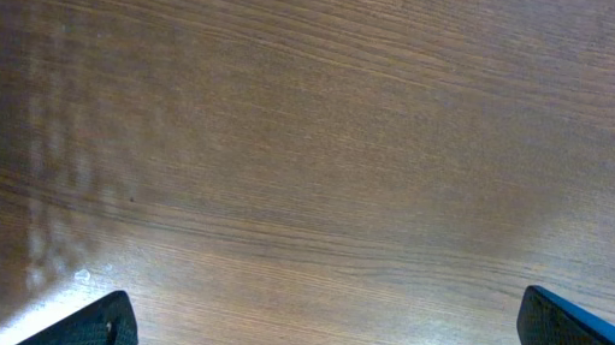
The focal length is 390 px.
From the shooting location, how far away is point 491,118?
307mm

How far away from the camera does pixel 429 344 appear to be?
35.2cm

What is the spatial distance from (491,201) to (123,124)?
1.020ft

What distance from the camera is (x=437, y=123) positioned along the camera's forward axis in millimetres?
310

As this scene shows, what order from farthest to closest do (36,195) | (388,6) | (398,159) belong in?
(36,195) → (398,159) → (388,6)

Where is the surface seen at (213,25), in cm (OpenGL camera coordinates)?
(-7.2, 11.3, -30.5)

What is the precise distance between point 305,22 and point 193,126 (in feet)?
0.399

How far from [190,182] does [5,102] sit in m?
0.160

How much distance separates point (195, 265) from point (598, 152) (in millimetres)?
355

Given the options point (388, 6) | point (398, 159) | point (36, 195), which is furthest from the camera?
point (36, 195)

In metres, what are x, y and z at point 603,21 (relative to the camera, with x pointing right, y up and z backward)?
(0.230, 0.118, -0.287)

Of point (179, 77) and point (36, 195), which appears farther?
point (36, 195)

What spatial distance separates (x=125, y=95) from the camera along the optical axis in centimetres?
32.0

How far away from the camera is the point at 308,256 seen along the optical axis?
340mm

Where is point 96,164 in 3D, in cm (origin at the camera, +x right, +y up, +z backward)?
(-17.4, 0.7, -33.2)

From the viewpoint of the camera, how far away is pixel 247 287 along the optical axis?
0.349m

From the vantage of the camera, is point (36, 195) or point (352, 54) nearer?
point (352, 54)

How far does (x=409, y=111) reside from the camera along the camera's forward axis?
31.0 cm

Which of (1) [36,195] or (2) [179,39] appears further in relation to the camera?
(1) [36,195]

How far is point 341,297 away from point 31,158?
286mm

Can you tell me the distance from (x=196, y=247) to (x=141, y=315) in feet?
0.284

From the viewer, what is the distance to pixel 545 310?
80 mm

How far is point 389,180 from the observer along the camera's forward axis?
12.68 inches
